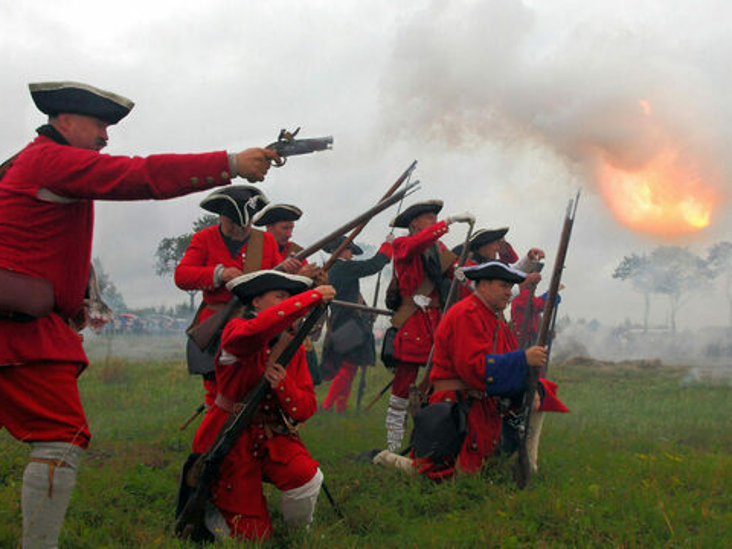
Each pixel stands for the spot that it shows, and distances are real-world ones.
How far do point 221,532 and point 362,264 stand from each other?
642 cm

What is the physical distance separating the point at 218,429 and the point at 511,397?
2401 millimetres

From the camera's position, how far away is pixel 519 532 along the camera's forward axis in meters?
4.36

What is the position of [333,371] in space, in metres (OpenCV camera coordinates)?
(-0.52, 1.53, 10.67)

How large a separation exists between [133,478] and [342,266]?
17.9 feet

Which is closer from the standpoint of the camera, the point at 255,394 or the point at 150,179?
the point at 150,179

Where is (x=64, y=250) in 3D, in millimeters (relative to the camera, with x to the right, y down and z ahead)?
(-1539, -120, 3460)

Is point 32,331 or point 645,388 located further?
point 645,388

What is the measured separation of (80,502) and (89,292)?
178cm

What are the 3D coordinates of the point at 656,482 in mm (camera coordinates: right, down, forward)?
(2322, 1664, 5375)

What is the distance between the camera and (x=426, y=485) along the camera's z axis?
5.47 m

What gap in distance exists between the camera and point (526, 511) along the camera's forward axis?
15.3 feet

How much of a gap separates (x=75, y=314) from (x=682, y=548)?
3.84 metres

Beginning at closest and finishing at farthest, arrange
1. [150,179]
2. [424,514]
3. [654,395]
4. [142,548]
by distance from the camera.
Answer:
1. [150,179]
2. [142,548]
3. [424,514]
4. [654,395]

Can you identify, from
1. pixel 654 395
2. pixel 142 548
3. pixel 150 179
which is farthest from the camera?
pixel 654 395

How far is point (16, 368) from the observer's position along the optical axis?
3295mm

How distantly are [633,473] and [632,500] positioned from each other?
95 cm

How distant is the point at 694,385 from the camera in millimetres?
14459

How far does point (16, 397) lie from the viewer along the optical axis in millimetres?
3271

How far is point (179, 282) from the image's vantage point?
234 inches

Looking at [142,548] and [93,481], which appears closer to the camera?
[142,548]

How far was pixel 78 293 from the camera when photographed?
357cm

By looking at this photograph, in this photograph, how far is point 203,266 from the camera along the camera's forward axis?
6.10 metres
